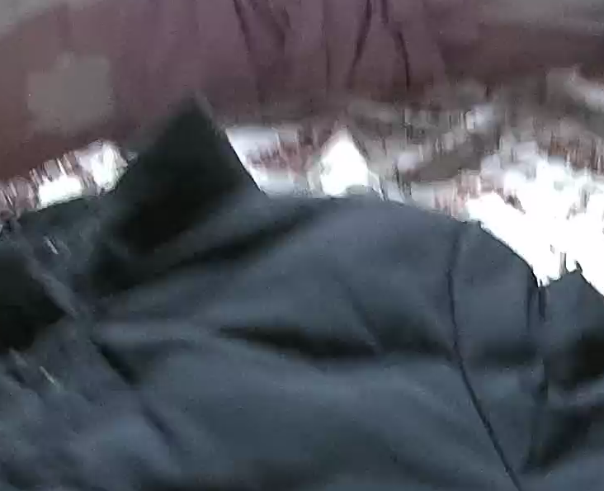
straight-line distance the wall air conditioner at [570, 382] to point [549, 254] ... no wall air conditioner in this image
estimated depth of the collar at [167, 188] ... 29.9cm
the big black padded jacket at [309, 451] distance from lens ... 16.7cm
